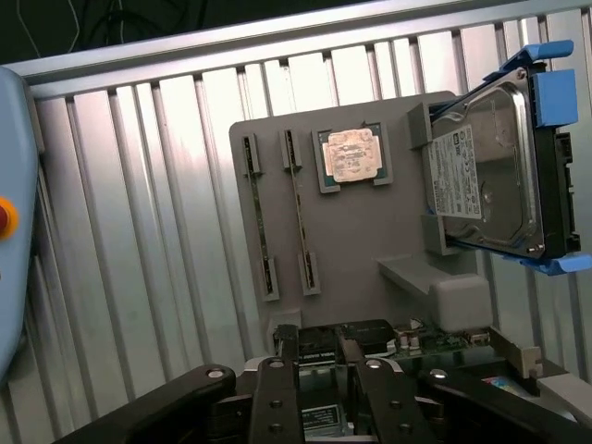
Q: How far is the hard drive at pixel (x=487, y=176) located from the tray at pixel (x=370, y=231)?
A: about 0.125 m
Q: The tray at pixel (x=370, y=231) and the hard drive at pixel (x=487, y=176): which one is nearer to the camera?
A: the hard drive
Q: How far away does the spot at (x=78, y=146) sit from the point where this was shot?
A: about 0.337 m
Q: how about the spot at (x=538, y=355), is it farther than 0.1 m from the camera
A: yes
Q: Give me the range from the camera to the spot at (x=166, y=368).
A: about 0.346 m
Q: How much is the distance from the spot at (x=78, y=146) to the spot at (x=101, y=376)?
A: about 0.220 m
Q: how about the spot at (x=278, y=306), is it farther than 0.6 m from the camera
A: no
